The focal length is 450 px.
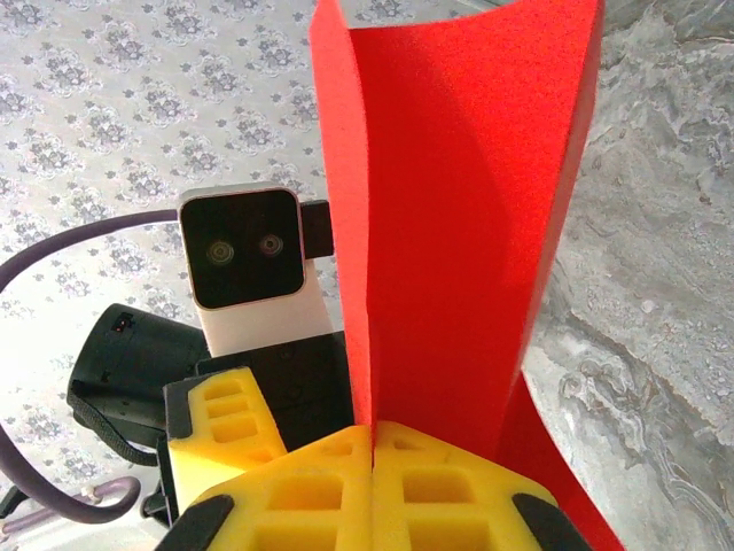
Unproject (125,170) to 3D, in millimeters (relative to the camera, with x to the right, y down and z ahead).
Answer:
(-324, -141, 592)

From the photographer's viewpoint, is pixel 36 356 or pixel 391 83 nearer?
pixel 391 83

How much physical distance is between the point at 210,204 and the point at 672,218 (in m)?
0.328

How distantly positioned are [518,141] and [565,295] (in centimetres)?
37.8

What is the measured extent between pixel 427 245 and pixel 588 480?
0.333m

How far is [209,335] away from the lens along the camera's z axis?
0.554 ft

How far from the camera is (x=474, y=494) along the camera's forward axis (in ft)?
0.212

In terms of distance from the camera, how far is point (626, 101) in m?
0.412

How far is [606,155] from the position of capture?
1.382 ft

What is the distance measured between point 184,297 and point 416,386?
1.961 ft

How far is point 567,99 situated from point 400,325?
54mm

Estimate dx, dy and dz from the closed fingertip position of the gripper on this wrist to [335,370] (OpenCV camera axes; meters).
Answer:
(-0.014, 0.001, 0.081)

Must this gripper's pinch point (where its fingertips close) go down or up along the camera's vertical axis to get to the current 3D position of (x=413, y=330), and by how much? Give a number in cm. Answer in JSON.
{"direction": "up", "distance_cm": 2.4}

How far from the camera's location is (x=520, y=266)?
0.094m

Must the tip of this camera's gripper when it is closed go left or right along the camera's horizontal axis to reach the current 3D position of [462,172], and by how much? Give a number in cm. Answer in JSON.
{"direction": "right", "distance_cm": 1.8}

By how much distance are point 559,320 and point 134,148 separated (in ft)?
1.854

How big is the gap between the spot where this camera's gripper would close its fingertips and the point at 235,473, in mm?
31

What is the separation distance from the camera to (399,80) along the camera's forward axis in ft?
0.277

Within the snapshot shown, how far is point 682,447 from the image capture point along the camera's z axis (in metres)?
0.274

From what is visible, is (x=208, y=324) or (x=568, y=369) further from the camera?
(x=568, y=369)

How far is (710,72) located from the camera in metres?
0.330

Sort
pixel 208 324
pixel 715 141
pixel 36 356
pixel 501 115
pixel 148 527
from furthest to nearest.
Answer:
pixel 36 356, pixel 715 141, pixel 148 527, pixel 208 324, pixel 501 115

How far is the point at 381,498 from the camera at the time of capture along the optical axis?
0.203 ft

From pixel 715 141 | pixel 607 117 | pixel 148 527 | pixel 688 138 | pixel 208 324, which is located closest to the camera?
pixel 208 324

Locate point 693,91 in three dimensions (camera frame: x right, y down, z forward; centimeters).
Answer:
(25.0, -14.2, 34.1)

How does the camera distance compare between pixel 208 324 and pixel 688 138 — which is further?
pixel 688 138

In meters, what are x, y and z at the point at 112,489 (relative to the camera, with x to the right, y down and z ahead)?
(-0.176, 0.147, 0.305)
